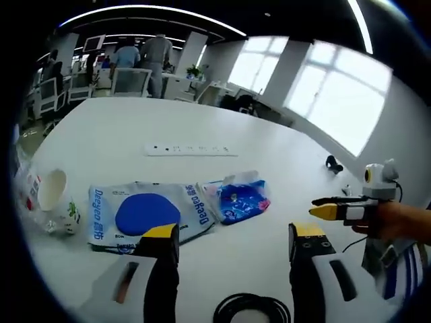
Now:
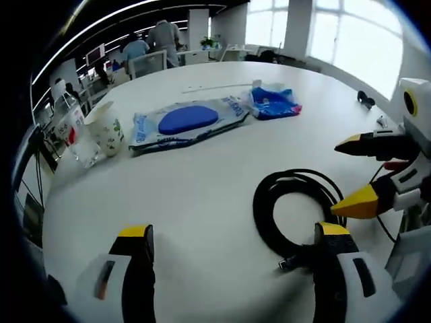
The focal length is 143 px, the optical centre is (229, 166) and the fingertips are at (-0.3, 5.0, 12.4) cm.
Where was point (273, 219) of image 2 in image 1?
out of view
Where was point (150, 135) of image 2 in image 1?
[108, 231]
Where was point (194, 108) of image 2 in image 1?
[154, 199]
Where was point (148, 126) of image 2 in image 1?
[105, 213]
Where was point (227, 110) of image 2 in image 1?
[190, 211]
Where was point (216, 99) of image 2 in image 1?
[180, 185]
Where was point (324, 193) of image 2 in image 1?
[280, 313]
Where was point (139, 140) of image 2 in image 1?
[97, 236]
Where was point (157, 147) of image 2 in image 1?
[117, 251]
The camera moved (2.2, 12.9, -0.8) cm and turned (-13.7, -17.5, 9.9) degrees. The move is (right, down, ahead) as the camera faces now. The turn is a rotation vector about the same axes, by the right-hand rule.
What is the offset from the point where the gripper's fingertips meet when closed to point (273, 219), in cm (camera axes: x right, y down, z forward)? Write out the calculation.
Match in image 1: out of view, so can't triangulate
Depth by eye ≈ 13.5 cm
Right of the camera ≈ 4.5 cm
Down from the camera ≈ 5.4 cm
From the fingertips = (right, down, depth) - fingertips = (4.5, 5.4, 13.5) - (-0.3, 5.0, 12.4) = (4.8, 0.4, 1.1) cm
Is that point where the fingertips would close? maybe
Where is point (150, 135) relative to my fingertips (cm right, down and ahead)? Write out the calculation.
Match in image 1: (108, 231)
Lens distortion: too large to triangulate
Depth by eye ≈ 20.9 cm
Right of the camera ≈ -13.2 cm
Down from the camera ≈ -5.2 cm
From the fingertips = (right, down, depth) - fingertips = (-13.2, -5.2, 20.9) - (-0.3, 5.0, 12.4) = (-12.9, -10.2, 8.5) cm
Is that point where the fingertips would close? no
